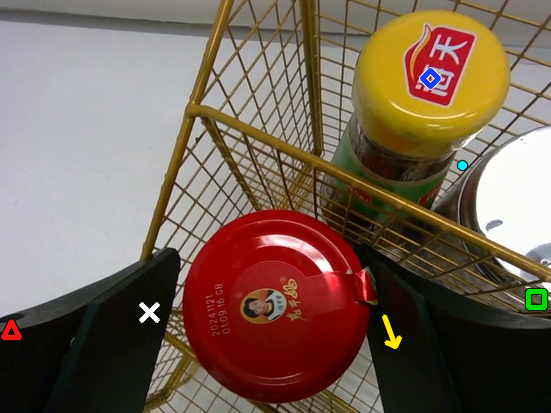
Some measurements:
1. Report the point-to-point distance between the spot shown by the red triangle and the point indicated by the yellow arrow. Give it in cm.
About 9.2 centimeters, straight-line.
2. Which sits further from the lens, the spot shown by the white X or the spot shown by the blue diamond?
The spot shown by the white X, by depth.
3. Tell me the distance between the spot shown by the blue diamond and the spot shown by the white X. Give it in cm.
My estimate is 11.0 centimeters.
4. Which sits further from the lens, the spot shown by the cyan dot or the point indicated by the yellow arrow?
I'd go with the spot shown by the cyan dot.
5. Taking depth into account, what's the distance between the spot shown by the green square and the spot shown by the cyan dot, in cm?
About 21.6 centimeters, straight-line.
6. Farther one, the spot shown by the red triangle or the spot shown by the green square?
It's the spot shown by the green square.
